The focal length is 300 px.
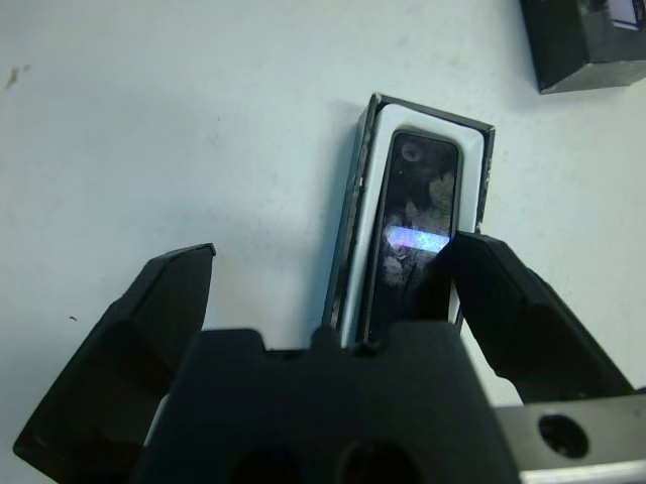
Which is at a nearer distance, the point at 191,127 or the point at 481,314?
the point at 481,314

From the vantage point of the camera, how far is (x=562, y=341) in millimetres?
70

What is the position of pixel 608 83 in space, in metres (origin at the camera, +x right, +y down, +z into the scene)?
(0.135, -0.087, 0.143)

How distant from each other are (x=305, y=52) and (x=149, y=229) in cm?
10.0

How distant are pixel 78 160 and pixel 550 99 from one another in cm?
21.6

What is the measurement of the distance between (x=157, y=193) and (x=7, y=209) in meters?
0.06

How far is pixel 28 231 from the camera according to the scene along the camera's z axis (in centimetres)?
11.8

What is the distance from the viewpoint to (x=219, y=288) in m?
0.13

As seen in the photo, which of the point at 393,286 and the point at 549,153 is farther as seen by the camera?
the point at 549,153

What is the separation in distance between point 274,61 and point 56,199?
10.6cm

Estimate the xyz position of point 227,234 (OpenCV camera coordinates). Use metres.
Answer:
(-0.045, -0.010, 0.128)

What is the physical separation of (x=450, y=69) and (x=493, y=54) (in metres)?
0.02

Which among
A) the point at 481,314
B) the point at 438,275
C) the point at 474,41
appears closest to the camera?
the point at 481,314

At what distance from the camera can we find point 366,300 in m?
0.11

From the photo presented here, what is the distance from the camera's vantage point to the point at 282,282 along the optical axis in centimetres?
13.2

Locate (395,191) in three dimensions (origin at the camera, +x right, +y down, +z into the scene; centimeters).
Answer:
(2.4, -2.6, 11.4)

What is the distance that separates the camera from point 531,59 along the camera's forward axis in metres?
0.14

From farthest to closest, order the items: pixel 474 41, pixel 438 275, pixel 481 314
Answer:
pixel 474 41
pixel 438 275
pixel 481 314

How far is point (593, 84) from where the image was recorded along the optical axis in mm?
141

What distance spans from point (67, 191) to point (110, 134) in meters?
0.03

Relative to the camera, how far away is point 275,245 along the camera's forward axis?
13.1cm

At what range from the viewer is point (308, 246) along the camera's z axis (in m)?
0.13

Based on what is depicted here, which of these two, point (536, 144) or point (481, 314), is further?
point (536, 144)
